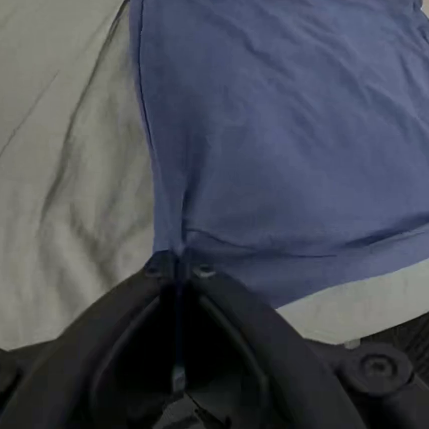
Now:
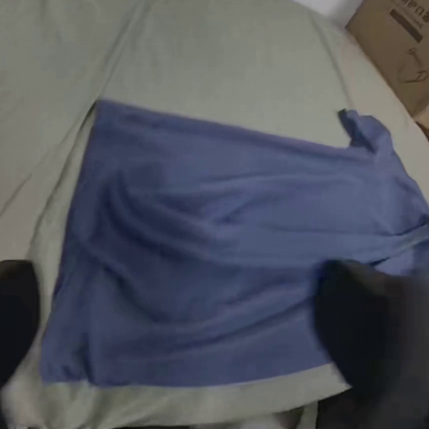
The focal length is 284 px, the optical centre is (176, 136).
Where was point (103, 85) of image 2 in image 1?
out of view
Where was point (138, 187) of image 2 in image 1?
[184, 77]
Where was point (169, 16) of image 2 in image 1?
out of view
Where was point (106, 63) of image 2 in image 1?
out of view
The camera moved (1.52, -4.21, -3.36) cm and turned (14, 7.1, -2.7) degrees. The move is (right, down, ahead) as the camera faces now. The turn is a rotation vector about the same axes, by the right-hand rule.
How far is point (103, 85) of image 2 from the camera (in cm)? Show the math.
Same point in image 1: out of view, so can't triangulate
Depth by eye ≈ 35.2 cm
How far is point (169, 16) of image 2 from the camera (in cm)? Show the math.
Same point in image 1: out of view, so can't triangulate
Depth by eye ≈ 53.3 cm
